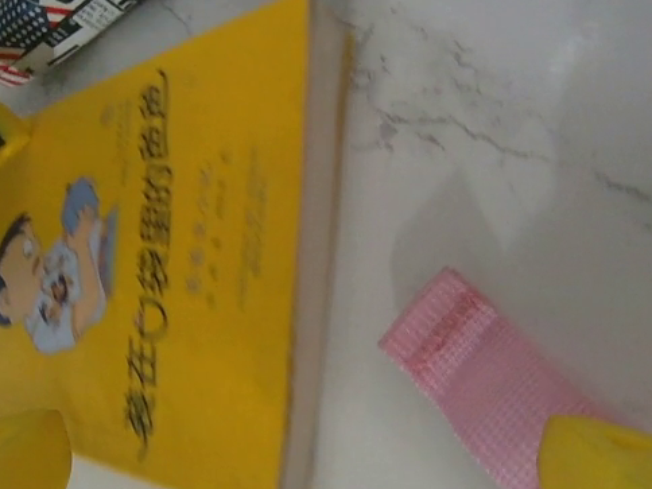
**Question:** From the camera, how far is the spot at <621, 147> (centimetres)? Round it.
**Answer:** Approx. 11 centimetres

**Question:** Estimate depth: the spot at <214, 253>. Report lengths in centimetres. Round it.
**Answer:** Approx. 16 centimetres

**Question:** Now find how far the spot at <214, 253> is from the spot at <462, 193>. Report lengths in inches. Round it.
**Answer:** Approx. 3 inches

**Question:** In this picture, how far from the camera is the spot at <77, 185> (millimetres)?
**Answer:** Approx. 207 millimetres

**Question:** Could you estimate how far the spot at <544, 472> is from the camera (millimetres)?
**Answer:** Approx. 96 millimetres

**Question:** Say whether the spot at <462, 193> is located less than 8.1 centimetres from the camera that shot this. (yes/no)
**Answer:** No

